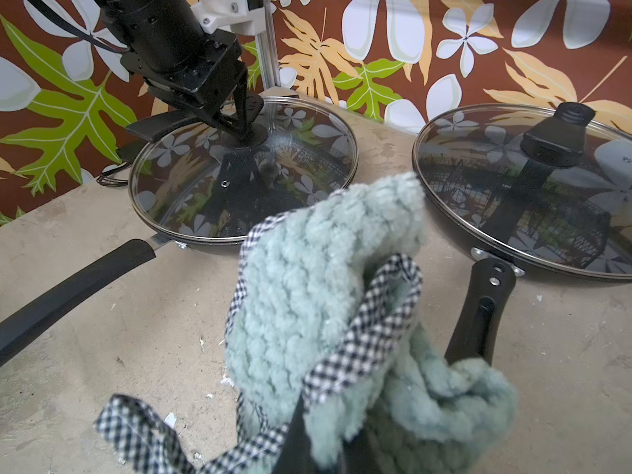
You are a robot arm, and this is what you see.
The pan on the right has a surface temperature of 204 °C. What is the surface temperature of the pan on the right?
The pan on the right has a surface temperature of 204 °C.

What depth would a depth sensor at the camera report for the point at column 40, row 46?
approximately 0.424 metres

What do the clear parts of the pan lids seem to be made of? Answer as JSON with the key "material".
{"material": "glass"}

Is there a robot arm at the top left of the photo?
Yes, a robot arm reaches in from the top left.

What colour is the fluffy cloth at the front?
Pale mint green

